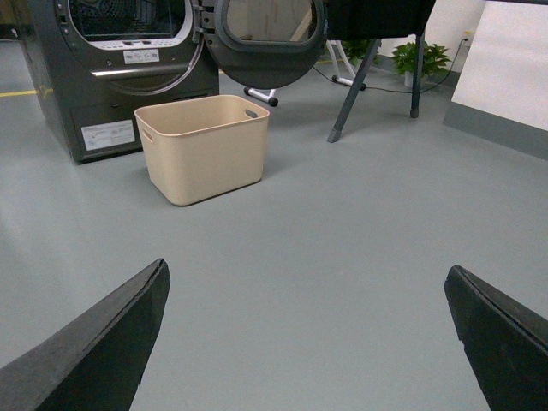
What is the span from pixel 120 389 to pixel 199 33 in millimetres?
1395

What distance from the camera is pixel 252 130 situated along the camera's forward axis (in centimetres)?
109.2

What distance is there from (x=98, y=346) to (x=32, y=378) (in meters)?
0.011

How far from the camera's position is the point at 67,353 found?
0.064 meters

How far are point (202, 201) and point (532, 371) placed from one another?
108.4 centimetres

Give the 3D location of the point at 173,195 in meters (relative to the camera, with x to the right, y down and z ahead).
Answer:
(-0.309, -0.046, 1.056)

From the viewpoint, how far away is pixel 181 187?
1.041 m

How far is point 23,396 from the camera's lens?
55 millimetres

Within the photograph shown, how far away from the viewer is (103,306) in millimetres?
77

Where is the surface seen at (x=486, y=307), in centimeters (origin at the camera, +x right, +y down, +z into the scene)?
(5.2, 2.4, 8.2)

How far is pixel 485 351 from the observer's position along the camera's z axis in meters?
0.083

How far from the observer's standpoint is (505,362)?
7.8cm

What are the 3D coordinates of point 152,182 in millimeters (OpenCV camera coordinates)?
(-425, -97, 1202)

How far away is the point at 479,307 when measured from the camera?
0.278ft

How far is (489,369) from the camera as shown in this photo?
0.082m
